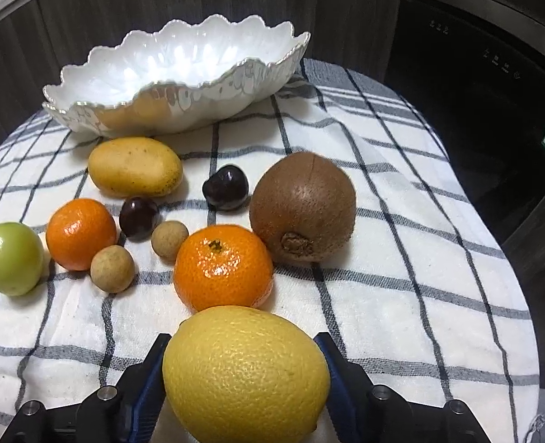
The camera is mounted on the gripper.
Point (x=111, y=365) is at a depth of 109 mm.
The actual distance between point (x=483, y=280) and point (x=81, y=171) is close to 337 mm.
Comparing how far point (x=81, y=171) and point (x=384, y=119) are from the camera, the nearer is point (x=81, y=171).
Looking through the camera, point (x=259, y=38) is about 308 mm away.
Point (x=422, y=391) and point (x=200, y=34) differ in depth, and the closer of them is point (x=422, y=391).
